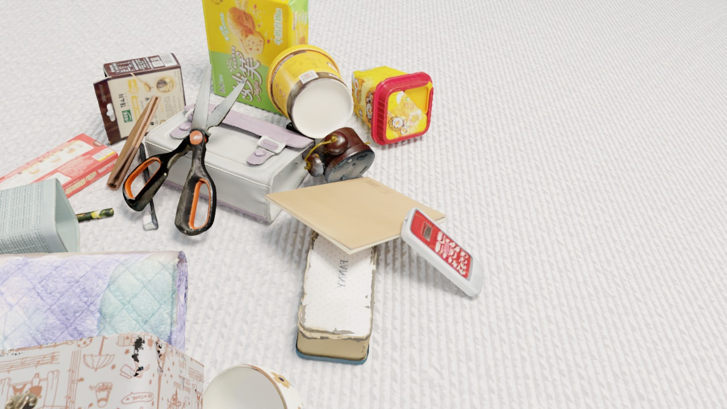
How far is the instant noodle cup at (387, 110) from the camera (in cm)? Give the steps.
Endpoints: (352, 99), (433, 99)
True size ≈ 13.7 cm
Size in the image = 433 − 352 = 81 px
Focal length ≈ 520 px
Depth = focal length × true size / size in the image = 520 × 13.7 / 81 = 88.0 cm
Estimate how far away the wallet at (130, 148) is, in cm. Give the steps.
Endpoints: (156, 96), (111, 189)
True size ≈ 14.4 cm
Size in the image = √((156 − 111)² + (189 − 96)²) = 103 px
Depth = focal length × true size / size in the image = 520 × 14.4 / 103 = 72.7 cm
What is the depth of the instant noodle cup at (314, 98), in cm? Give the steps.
Endpoints: (285, 50), (331, 132)
True size ≈ 14.1 cm
Size in the image = √((331 − 285)² + (132 − 50)²) = 94 px
Depth = focal length × true size / size in the image = 520 × 14.1 / 94 = 78.0 cm
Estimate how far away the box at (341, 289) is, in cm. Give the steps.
Endpoints: (322, 236), (306, 358)
True size ≈ 14.7 cm
Size in the image = √((322 − 306)² + (358 − 236)²) = 123 px
Depth = focal length × true size / size in the image = 520 × 14.7 / 123 = 62.1 cm
